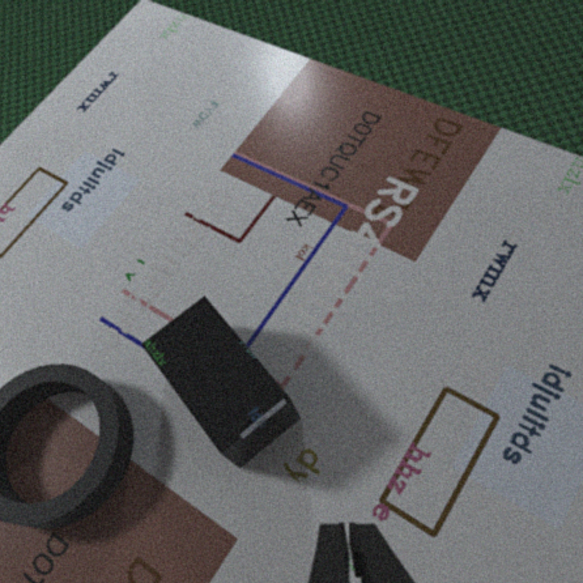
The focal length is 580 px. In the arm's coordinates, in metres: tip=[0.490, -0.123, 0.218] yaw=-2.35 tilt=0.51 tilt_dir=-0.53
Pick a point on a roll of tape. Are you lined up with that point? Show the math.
Roll of tape: pixel (4, 425)
Going straight down, the gripper lands at: (373, 564)
Error right in the picture ≈ -0.236 m
Error up in the picture ≈ 0.085 m
Picture right, in the arm's axes = (cos(yaw), sin(yaw)) = (cos(-2.35), sin(-2.35)) = (-0.703, -0.711)
Picture up, in the arm's axes = (-sin(yaw), cos(yaw)) = (0.711, -0.703)
Move = error right * picture right + error up * picture up = -0.236 * (-0.703, -0.711) + 0.085 * (0.711, -0.703) = (0.226, 0.108) m
Goal = tip + move = (0.490, -0.123) + (0.226, 0.108) = (0.716, -0.015) m
Distance to move = sqrt(0.226^2 + 0.108^2) = 0.250 m
Lined up (within 0.02 m)? 0.250 >= 0.02, so no
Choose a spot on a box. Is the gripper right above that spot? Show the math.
Box: pixel (221, 382)
Going straight down, the gripper lands at: (373, 564)
Error right in the picture ≈ -0.080 m
Error up in the picture ≈ 0.095 m
Picture right, in the arm's axes = (cos(yaw), sin(yaw)) = (cos(-2.35), sin(-2.35)) = (-0.703, -0.711)
Picture up, in the arm's axes = (-sin(yaw), cos(yaw)) = (0.711, -0.703)
Move = error right * picture right + error up * picture up = -0.080 * (-0.703, -0.711) + 0.095 * (0.711, -0.703) = (0.124, -0.010) m
Goal = tip + move = (0.490, -0.123) + (0.124, -0.010) = (0.614, -0.133) m
Distance to move = sqrt(0.124^2 + (-0.010)^2) = 0.124 m
Lined up (within 0.02 m)? 0.124 >= 0.02, so no
